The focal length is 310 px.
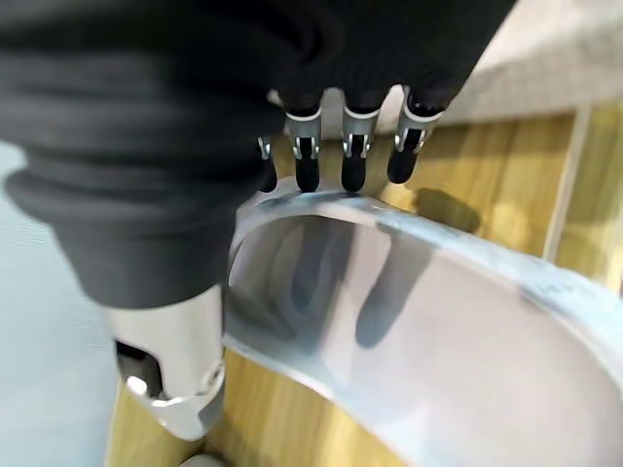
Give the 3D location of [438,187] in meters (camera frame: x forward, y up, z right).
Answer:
(0.160, 0.032, 0.073)

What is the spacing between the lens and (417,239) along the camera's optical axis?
4.92 inches

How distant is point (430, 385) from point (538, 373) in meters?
0.05

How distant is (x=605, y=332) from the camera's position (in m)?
0.08

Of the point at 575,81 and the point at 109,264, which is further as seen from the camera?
the point at 575,81

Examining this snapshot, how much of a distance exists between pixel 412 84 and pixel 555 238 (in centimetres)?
9.5

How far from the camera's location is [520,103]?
13.3cm

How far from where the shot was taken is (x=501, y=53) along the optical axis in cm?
12.4

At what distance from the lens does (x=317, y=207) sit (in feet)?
0.47

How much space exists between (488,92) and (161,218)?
6.09 inches

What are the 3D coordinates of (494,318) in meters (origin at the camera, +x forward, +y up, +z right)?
(0.119, -0.027, 0.076)

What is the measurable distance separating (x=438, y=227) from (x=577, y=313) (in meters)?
0.06

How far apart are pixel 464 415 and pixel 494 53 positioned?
156mm

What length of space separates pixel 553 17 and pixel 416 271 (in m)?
0.11

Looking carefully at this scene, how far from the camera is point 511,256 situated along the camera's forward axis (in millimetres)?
110

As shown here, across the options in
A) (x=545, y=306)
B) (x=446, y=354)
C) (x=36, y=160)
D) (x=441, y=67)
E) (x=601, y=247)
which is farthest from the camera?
(x=446, y=354)

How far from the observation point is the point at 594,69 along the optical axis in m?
0.11

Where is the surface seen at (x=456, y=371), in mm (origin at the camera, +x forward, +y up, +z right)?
(136, -55, 70)

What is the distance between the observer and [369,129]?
0.437 ft

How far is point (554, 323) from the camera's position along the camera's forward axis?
10.1cm

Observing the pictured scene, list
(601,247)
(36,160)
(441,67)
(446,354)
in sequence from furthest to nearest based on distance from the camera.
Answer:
(446,354) > (601,247) > (441,67) > (36,160)

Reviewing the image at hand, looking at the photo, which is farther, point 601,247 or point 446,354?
point 446,354

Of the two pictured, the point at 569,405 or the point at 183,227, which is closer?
the point at 183,227
